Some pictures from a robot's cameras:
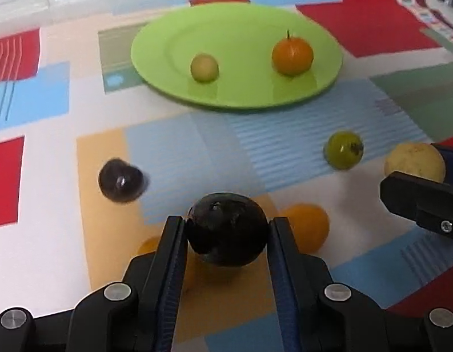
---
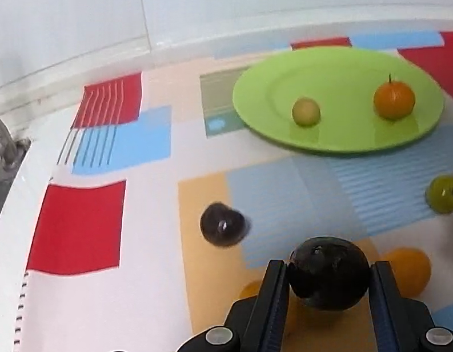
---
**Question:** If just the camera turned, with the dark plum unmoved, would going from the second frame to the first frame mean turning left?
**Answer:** no

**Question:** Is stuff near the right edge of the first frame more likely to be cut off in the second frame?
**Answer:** yes

